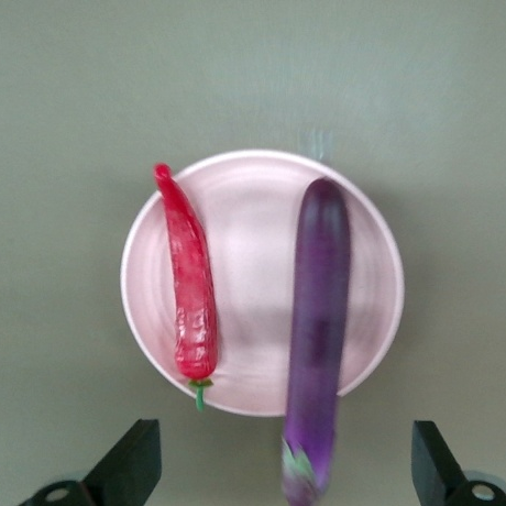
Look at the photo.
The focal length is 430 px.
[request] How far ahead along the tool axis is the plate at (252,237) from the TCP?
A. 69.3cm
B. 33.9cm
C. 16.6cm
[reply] C.
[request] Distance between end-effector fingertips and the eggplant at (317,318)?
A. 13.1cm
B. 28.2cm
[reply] A.
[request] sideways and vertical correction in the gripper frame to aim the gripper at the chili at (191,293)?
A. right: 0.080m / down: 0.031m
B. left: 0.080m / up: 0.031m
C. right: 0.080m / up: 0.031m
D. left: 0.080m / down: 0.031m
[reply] B.
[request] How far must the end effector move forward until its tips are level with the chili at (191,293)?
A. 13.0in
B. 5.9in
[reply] B.
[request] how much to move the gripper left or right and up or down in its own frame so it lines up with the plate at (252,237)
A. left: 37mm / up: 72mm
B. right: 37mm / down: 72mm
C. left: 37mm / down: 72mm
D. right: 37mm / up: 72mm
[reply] A.
